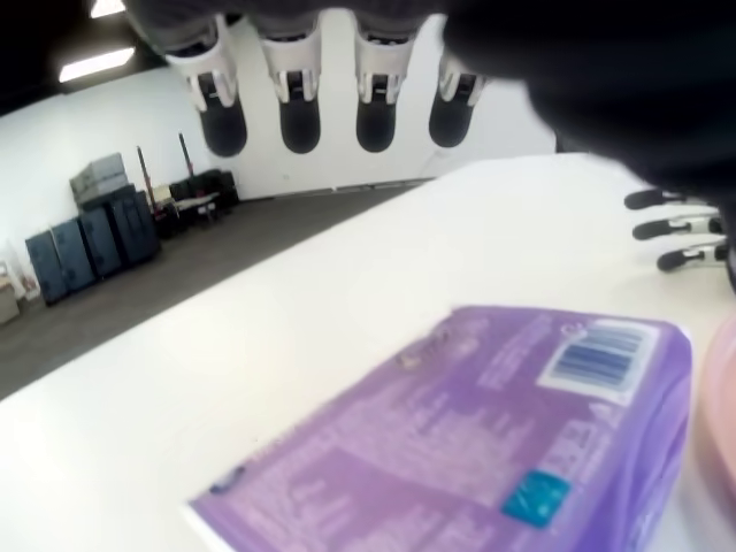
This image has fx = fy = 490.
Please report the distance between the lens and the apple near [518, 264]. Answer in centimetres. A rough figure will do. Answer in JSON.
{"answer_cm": null}

